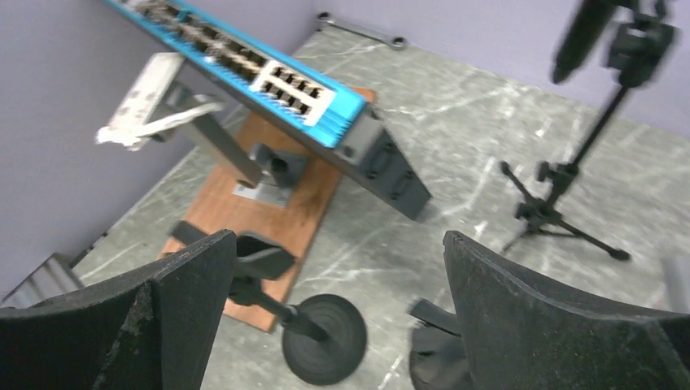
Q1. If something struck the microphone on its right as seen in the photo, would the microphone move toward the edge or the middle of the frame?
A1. the middle

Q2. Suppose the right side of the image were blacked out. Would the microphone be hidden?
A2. yes

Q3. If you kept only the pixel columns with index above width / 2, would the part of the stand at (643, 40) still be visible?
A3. yes

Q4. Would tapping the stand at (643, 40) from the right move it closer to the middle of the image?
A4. yes

